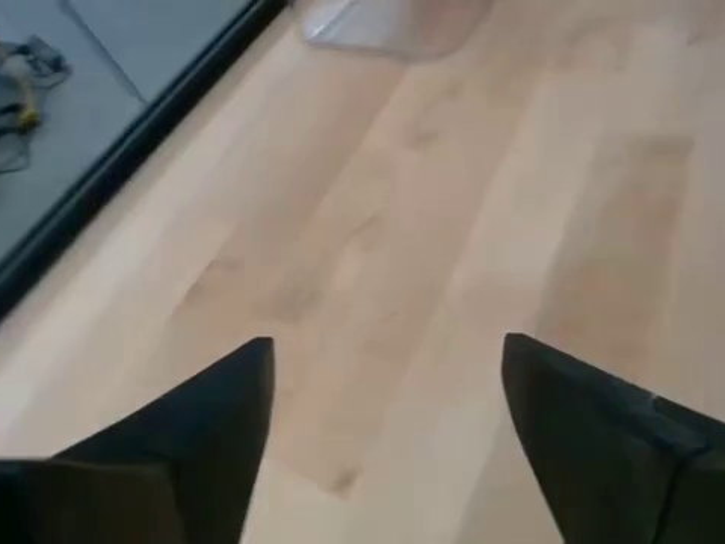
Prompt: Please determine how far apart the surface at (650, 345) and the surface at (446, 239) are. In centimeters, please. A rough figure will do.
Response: Best guess: 11 cm.

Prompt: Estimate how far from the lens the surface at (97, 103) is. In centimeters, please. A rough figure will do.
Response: Roughly 209 cm.

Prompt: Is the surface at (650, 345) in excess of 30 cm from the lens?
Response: no

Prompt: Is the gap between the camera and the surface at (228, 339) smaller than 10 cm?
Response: no

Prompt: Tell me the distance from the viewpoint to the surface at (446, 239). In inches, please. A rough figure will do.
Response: Maybe 11 in.

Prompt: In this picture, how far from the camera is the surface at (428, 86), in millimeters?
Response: 349 mm, roughly.

